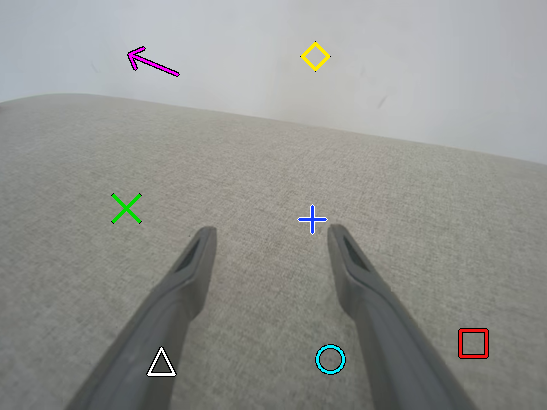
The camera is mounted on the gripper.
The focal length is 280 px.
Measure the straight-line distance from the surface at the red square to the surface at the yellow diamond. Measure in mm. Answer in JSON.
{"answer_mm": 419}
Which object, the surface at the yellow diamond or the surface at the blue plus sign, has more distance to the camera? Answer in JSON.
{"answer": "surface at the yellow diamond"}
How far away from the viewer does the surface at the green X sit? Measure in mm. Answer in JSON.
{"answer_mm": 146}
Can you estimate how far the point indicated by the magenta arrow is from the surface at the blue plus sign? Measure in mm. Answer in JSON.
{"answer_mm": 584}
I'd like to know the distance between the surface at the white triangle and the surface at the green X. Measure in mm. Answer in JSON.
{"answer_mm": 103}
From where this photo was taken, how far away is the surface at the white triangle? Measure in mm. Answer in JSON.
{"answer_mm": 63}
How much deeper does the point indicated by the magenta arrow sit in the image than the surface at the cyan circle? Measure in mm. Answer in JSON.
{"answer_mm": 469}
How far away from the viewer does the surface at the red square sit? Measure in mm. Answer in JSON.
{"answer_mm": 87}
